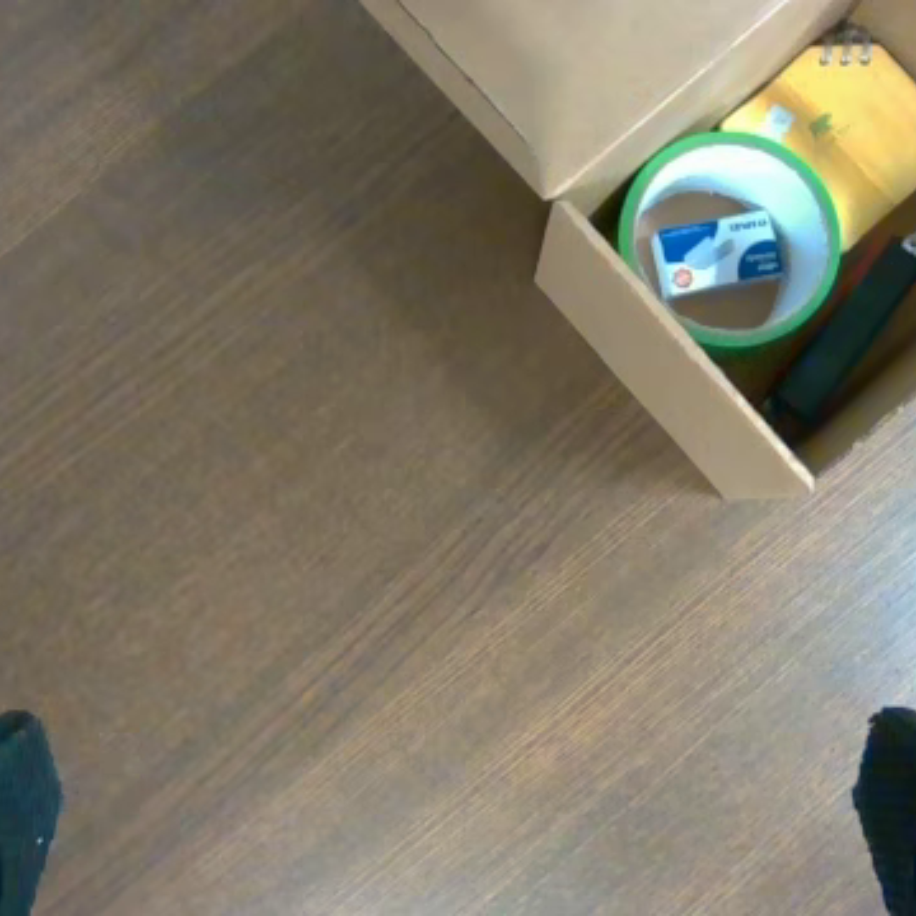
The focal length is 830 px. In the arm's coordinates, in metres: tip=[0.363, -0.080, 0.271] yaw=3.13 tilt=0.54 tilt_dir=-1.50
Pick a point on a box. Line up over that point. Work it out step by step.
Box: at (581, 77)
Spot straight below the gripper: (493, 587)
Error right in the picture ~ 0.030 m
Error up in the picture ~ 0.183 m
Picture right, in the arm's axes = (cos(yaw), sin(yaw)) = (cos(3.13), sin(3.13)) = (-1.000, 0.012)
Picture up, in the arm's axes = (-sin(yaw), cos(yaw)) = (-0.012, -1.000)
Move = error right * picture right + error up * picture up = 0.030 * (-1.000, 0.012) + 0.183 * (-0.012, -1.000) = (-0.032, -0.183) m
Target = tip + move = (0.363, -0.080) + (-0.032, -0.183) = (0.331, -0.263) m
Distance to move = sqrt((-0.032)**2 + (-0.183)**2) = 0.186 m
Lined up before moving (within 0.02 m)? 0.186 >= 0.02, so no
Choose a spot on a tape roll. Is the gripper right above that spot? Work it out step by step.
Tape roll: at (739, 166)
Spot straight below the gripper: (493, 587)
Error right in the picture ~ 0.103 m
Error up in the picture ~ 0.182 m
Picture right, in the arm's axes = (cos(yaw), sin(yaw)) = (cos(3.13), sin(3.13)) = (-1.000, 0.012)
Picture up, in the arm's axes = (-sin(yaw), cos(yaw)) = (-0.012, -1.000)
Move = error right * picture right + error up * picture up = 0.103 * (-1.000, 0.012) + 0.182 * (-0.012, -1.000) = (-0.105, -0.181) m
Target = tip + move = (0.363, -0.080) + (-0.105, -0.181) = (0.258, -0.261) m
Distance to move = sqrt((-0.105)**2 + (-0.181)**2) = 0.209 m
Lined up (within 0.02 m)? 0.209 >= 0.02, so no
